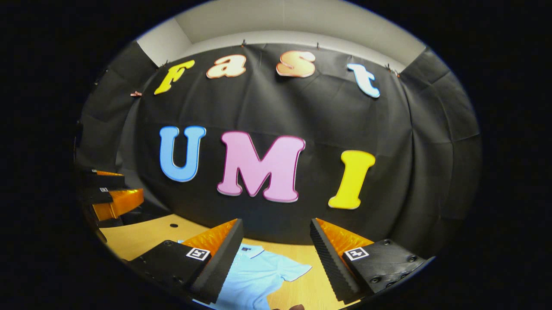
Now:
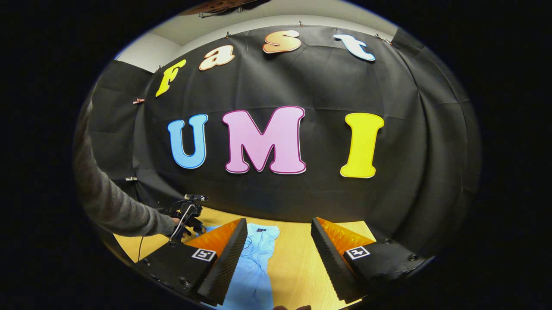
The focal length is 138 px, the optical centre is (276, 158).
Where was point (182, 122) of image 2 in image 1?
[176, 130]
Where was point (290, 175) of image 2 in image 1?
[281, 203]
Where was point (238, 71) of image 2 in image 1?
[246, 88]
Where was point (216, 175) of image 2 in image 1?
[205, 193]
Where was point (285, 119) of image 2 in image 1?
[285, 149]
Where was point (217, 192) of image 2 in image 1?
[203, 208]
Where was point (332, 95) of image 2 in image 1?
[334, 131]
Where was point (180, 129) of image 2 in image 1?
[174, 137]
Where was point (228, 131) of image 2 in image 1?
[226, 151]
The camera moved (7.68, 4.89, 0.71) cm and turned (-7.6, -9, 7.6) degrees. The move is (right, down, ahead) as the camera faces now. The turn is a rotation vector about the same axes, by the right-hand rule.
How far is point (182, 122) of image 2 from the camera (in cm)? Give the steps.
Match in image 1: (176, 130)
Lens distortion: too large to triangulate
Depth by eye ≈ 59.5 cm
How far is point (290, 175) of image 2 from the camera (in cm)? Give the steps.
Match in image 1: (281, 203)
Lens distortion: too large to triangulate
Depth by eye ≈ 57.6 cm
